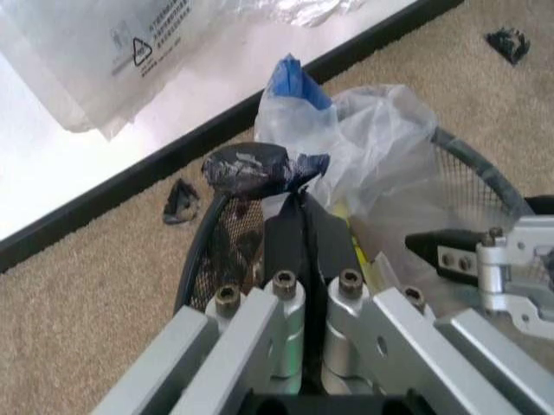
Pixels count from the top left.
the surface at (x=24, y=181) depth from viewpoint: 0.363 m
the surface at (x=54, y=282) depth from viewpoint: 0.446 m
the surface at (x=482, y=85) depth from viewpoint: 0.520 m
